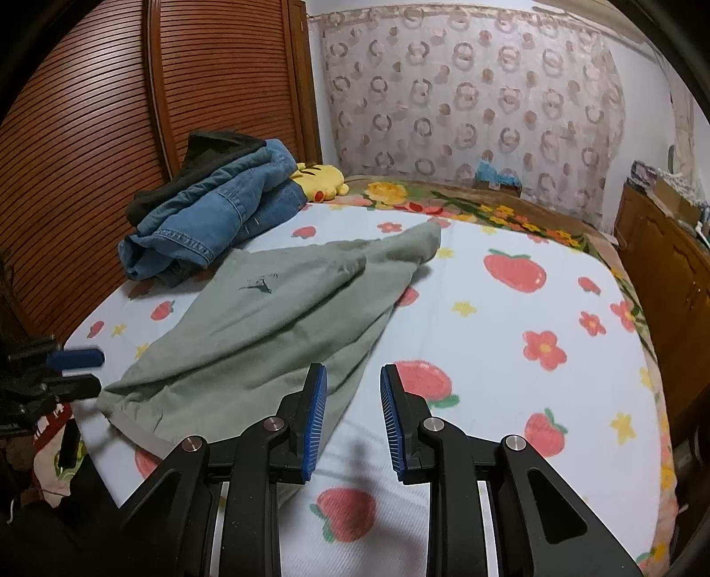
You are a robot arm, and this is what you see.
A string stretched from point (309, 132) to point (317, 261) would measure 1279 mm.
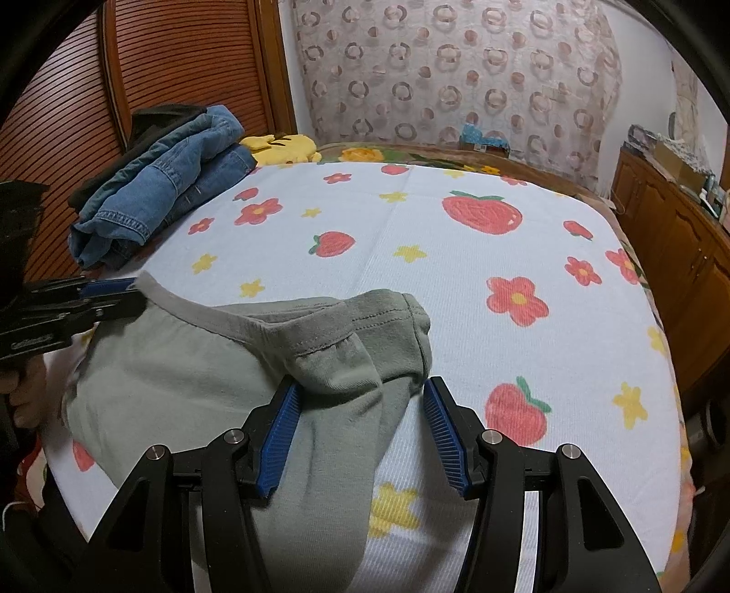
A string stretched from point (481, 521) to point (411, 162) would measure 1225 mm.
